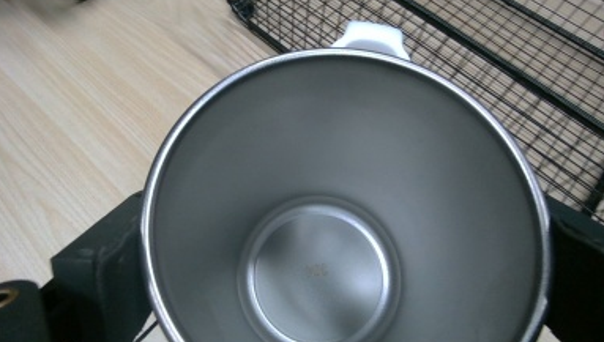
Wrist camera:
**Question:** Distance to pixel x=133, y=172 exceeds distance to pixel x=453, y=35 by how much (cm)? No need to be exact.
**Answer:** 7 cm

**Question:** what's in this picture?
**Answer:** A wrist camera view looking down into a metal cup between dark gripper jaws, with a black wire rack and a light wood-grain surface behind it.

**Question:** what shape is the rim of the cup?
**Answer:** The rim is round.

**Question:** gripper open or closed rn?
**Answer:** It looks open, with the jaws spread wide on either side of the cup.

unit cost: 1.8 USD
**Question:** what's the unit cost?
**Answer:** The unit cost is 1.8 USD.

